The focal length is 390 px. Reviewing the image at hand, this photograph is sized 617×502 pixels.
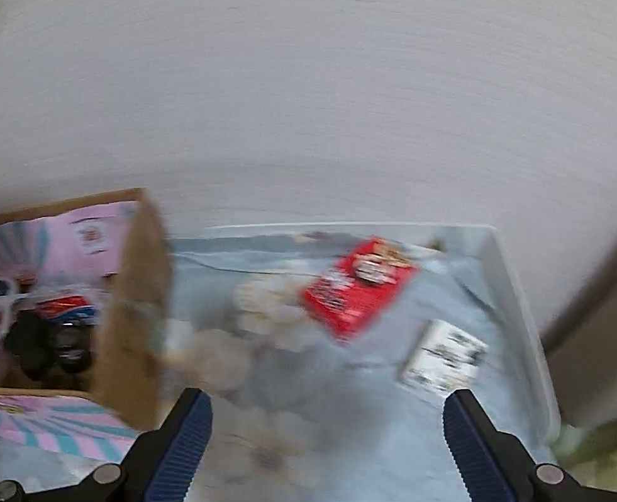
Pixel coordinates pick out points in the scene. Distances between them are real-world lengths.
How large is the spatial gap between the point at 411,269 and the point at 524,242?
0.142 meters

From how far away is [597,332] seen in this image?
361mm

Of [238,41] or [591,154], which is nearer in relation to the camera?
[238,41]

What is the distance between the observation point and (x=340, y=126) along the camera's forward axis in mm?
267

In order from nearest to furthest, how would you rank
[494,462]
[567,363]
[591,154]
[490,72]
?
[494,462]
[490,72]
[591,154]
[567,363]

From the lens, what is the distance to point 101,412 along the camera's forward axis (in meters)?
0.185

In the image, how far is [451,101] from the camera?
0.244 metres

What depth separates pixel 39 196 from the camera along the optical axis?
0.316 m

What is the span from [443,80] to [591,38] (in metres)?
0.120

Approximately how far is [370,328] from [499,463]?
8.90 inches

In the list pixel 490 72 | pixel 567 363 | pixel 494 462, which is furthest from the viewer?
pixel 567 363

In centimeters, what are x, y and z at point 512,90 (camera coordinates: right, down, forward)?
(14.2, -11.7, 22.9)

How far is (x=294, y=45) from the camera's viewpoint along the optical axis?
224mm

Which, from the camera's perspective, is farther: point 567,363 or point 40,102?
point 567,363

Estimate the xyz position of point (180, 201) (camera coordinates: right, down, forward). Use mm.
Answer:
(-113, -44, 326)

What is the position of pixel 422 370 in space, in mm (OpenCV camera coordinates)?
(80, 82, 252)

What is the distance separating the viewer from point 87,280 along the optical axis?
0.317 metres

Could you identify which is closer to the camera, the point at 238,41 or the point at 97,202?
the point at 238,41

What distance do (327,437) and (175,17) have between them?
0.975 ft

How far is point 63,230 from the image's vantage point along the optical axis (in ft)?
0.967

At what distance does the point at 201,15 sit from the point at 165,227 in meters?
0.198

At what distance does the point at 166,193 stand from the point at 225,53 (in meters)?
0.139

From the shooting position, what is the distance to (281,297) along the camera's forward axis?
1.037 ft
